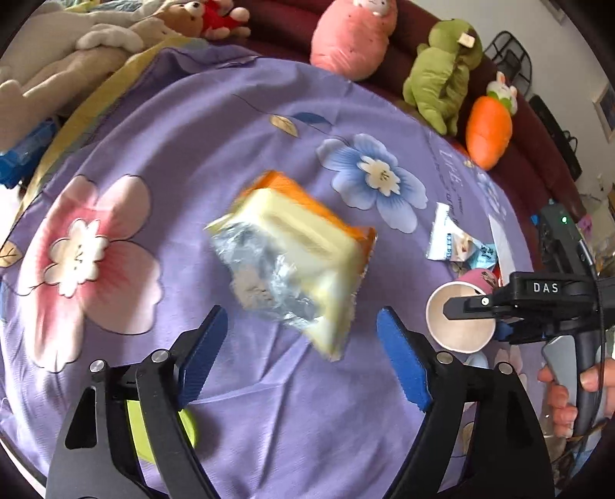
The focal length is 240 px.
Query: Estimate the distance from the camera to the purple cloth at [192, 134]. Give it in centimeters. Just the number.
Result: 20.2
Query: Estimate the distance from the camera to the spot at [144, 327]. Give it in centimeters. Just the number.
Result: 12.9
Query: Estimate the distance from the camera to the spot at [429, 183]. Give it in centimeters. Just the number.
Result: 32.1
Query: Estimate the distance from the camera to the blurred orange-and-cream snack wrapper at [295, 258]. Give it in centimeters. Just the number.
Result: 13.1
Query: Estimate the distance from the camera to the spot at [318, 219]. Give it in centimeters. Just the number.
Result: 14.2
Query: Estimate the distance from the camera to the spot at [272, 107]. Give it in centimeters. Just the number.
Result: 28.1
